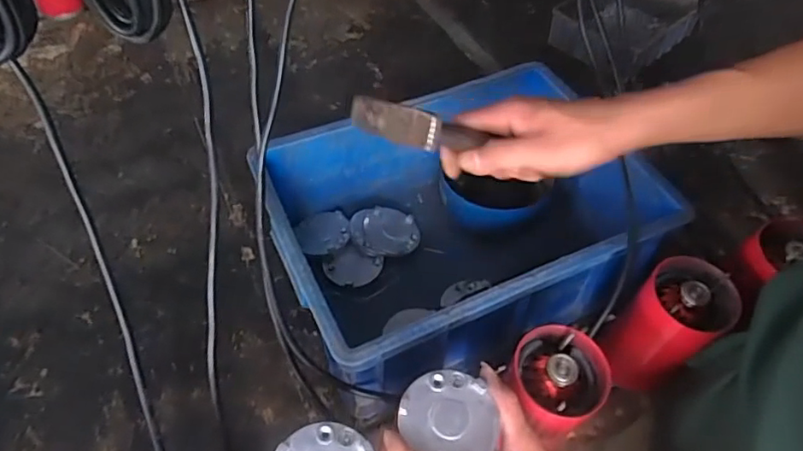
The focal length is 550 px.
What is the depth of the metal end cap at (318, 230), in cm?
70.9
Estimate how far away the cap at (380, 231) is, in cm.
70.3
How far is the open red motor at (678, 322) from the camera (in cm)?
54.6
